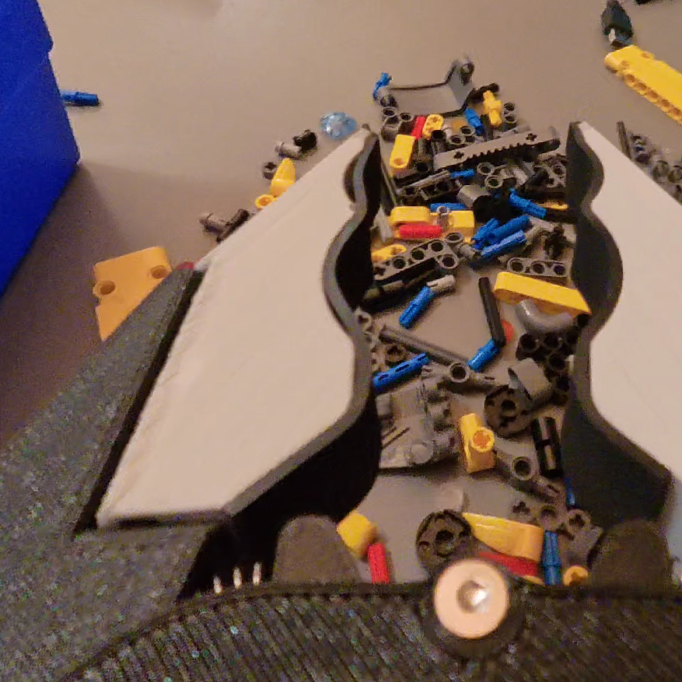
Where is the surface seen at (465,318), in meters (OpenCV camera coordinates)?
(0.045, -0.008, 0.221)

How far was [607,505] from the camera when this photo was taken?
0.075 m

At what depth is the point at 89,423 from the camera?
0.083 m

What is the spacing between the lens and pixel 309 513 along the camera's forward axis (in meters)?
0.076

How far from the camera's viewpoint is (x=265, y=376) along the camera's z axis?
8.3 centimetres

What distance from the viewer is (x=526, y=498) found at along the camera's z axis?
186 millimetres

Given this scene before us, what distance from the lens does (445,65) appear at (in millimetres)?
300

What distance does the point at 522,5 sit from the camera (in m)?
0.328

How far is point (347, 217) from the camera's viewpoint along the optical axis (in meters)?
0.105

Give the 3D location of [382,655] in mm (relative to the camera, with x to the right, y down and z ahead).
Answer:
(4, 24, 55)

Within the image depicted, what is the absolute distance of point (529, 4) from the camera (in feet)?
1.079
